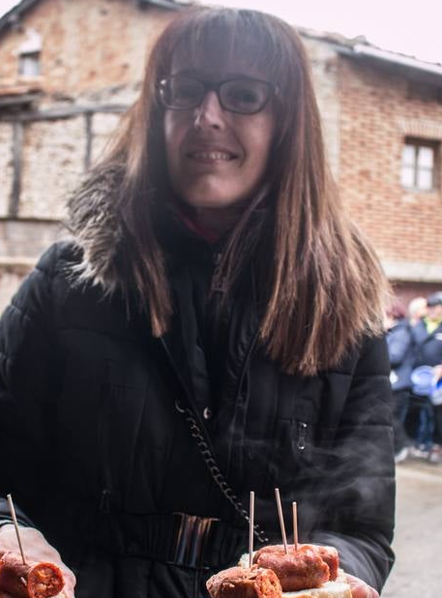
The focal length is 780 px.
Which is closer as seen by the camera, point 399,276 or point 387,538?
point 387,538

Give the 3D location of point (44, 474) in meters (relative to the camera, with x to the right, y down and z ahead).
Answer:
(-0.38, 0.38, 1.66)

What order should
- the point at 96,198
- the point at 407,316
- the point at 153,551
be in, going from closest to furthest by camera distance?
the point at 153,551, the point at 96,198, the point at 407,316

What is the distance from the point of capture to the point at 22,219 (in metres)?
13.6

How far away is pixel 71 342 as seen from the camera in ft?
5.36

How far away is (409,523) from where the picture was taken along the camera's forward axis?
660cm

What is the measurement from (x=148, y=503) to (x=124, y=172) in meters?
0.81

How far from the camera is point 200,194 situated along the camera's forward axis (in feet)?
5.80

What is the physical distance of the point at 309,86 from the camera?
1881mm

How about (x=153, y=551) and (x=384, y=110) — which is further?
(x=384, y=110)

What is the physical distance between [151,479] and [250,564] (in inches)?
10.2

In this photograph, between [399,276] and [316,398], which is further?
[399,276]

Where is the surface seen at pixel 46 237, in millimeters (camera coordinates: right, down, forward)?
(-3046, -1073, 13606)

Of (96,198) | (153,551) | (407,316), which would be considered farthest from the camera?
(407,316)

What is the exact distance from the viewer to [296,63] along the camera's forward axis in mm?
1842

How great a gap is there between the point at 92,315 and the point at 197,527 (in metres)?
0.50

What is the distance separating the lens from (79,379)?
1.60 m

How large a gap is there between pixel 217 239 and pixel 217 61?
400 mm

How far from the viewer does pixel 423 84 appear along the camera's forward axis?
1430cm

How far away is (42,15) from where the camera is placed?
15.3 metres

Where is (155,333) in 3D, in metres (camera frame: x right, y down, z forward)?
(-0.14, 0.07, 1.60)

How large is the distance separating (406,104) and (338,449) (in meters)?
13.3

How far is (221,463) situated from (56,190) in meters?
13.1
